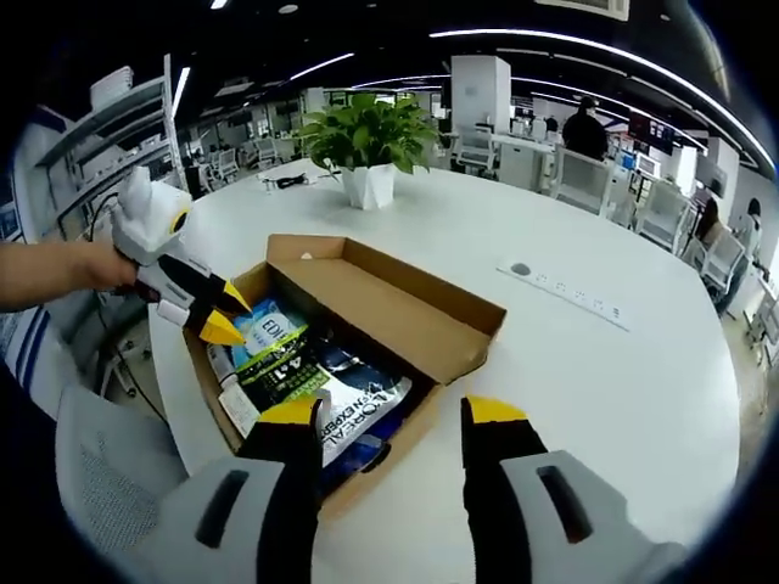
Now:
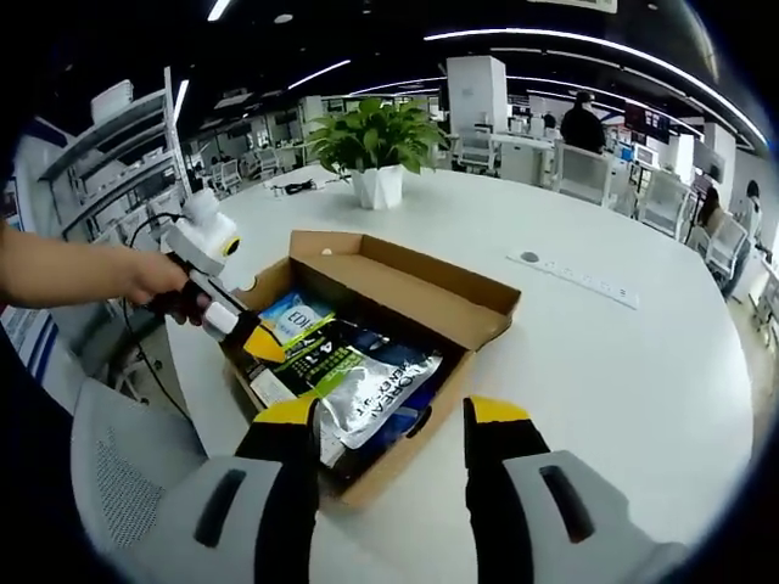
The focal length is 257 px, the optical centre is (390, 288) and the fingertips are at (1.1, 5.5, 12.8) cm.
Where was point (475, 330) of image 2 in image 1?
[451, 356]
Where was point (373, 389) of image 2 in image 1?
[335, 414]
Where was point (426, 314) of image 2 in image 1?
[400, 334]
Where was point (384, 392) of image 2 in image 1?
[346, 418]
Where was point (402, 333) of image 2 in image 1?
[372, 355]
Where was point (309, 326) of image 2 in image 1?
[282, 337]
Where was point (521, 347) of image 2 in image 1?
[503, 370]
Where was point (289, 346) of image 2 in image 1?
[259, 357]
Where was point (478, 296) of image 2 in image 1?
[462, 313]
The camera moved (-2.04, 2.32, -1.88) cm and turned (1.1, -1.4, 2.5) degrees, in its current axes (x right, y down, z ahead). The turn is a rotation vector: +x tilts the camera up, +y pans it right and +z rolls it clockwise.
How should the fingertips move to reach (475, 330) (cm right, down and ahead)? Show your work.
Match in image 1: (451, 356)
Lens distortion: small
Without the rotation = (451, 356) rotated by (-1.1, 1.4, -2.5) degrees = (461, 359)
Parallax in y = 359 - 330 = 29 px
Pixels from centre = 359 - 288 = 71 px
Depth = (focal length * move down - pixels from centre * move ahead) / parallax = (257 * 2.32 - 71 * (-1.88)) / 29 = (596.24 - (-133.48)) / 29 = 729.72 / 29 = 25.2 cm
Right of the camera: about 8.7 cm
Down from the camera: about 4.3 cm
Offset = (right, down, depth) - fingertips = (8.7, 4.3, 25.2) - (1.1, 5.5, 12.8) = (7.6, -1.2, 12.4) cm
Between the fingers? no
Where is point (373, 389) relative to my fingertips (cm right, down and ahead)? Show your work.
Match in image 1: (335, 414)
Lens distortion: too large to triangulate
Estimated depth: about 20.9 cm
Right of the camera: about -1.5 cm
Down from the camera: about 8.8 cm
Offset = (right, down, depth) - fingertips = (-1.5, 8.8, 20.9) - (1.1, 5.5, 12.8) = (-2.6, 3.3, 8.1) cm
Between the fingers? no
